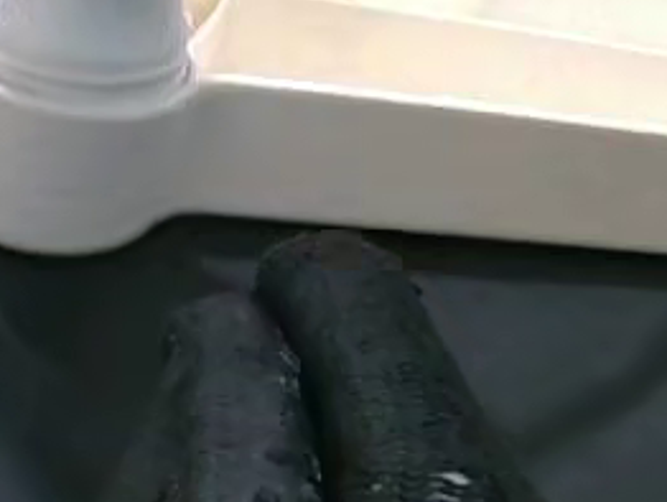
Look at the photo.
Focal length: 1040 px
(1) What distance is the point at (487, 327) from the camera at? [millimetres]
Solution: 233 millimetres
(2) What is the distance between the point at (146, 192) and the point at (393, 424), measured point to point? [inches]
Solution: 5.8 inches
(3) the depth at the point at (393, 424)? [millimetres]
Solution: 66 millimetres
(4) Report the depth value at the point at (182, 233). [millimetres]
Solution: 221 millimetres
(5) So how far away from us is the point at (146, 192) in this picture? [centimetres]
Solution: 20.7 centimetres
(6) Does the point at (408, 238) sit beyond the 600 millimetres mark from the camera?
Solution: no
